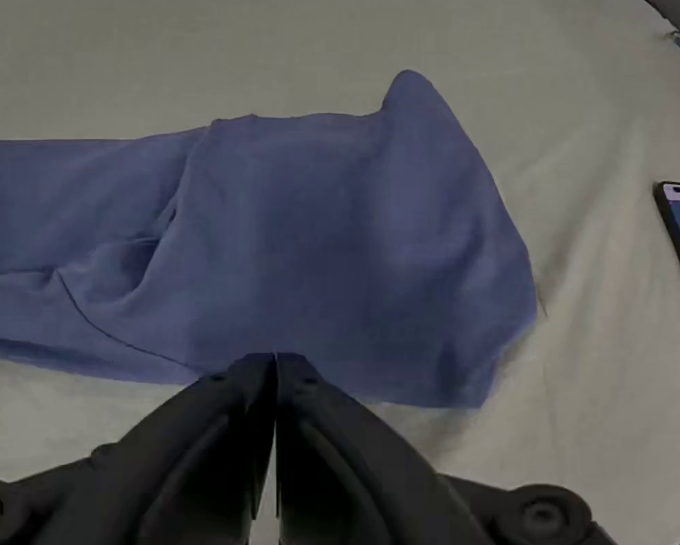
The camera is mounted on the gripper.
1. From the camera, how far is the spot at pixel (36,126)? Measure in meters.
0.224 meters or so.
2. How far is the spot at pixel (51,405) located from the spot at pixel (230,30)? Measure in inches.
Just about 13.0 inches.
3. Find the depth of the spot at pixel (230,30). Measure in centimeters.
Its depth is about 29.9 centimeters.
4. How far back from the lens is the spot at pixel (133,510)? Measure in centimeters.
Close to 4.9 centimeters.
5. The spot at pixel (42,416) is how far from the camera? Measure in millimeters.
Estimated at 153 millimeters.
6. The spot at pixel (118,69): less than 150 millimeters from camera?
no
